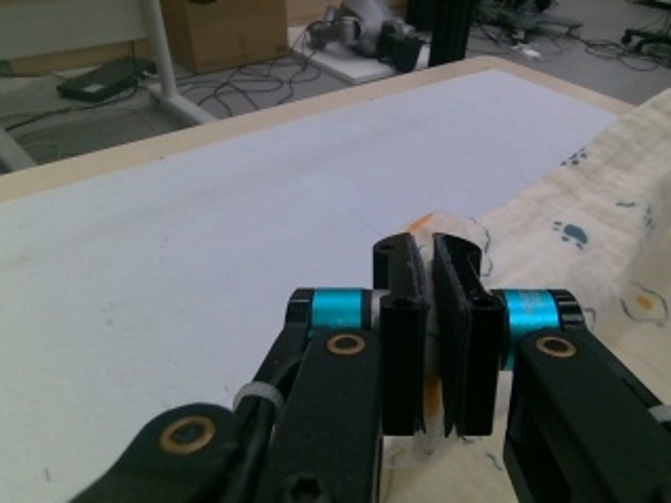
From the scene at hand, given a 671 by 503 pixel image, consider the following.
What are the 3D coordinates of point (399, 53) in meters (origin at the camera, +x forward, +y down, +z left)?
(2.239, -0.986, -0.321)

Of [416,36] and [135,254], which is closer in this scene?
[135,254]

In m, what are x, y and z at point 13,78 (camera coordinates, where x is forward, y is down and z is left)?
(2.132, -0.762, 1.408)

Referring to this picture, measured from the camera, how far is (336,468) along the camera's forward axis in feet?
0.160

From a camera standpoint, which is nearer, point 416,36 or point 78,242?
point 78,242

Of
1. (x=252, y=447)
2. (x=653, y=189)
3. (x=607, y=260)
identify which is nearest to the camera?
(x=252, y=447)

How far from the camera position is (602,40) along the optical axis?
119.61 inches

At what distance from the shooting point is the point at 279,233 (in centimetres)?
28.0

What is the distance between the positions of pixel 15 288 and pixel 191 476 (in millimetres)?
241

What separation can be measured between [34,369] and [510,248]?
0.669 feet

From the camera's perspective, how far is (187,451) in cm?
5.4

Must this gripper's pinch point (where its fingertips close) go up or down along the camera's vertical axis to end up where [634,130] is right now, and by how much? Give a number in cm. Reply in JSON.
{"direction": "up", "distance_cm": 6.5}

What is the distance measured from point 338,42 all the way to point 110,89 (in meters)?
1.145

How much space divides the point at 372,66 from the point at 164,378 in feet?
7.663

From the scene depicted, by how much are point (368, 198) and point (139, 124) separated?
1.766 metres

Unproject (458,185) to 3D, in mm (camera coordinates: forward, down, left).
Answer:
(325, -48, -90)

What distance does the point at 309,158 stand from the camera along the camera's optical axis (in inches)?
13.76

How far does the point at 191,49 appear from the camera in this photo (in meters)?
2.165

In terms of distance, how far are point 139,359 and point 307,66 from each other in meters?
2.385

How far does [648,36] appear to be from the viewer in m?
2.901

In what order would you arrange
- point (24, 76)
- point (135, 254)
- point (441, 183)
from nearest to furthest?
point (135, 254)
point (441, 183)
point (24, 76)

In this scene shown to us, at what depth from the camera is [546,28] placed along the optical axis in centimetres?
308.5

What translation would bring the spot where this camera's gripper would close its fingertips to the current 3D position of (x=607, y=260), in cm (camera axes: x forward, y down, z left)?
(5.5, -0.4, -8.5)

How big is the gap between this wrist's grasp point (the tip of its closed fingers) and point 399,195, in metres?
0.207

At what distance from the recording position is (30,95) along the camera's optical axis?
6.551 feet

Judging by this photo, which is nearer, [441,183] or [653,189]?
[653,189]

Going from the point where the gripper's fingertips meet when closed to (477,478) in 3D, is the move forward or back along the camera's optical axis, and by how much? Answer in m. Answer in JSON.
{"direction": "forward", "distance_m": 0.055}
